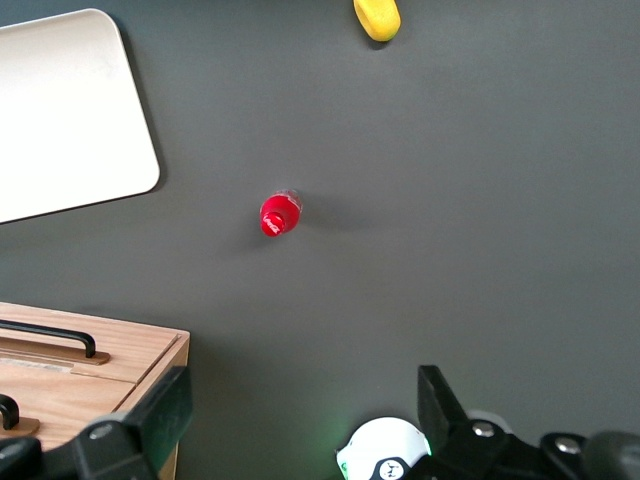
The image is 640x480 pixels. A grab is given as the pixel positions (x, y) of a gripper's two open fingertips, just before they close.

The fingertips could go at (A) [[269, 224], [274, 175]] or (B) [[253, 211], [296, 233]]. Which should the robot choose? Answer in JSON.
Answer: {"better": "B", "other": "finger_hits_object"}

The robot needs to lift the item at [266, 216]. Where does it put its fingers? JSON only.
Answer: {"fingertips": [[276, 190], [279, 248]]}

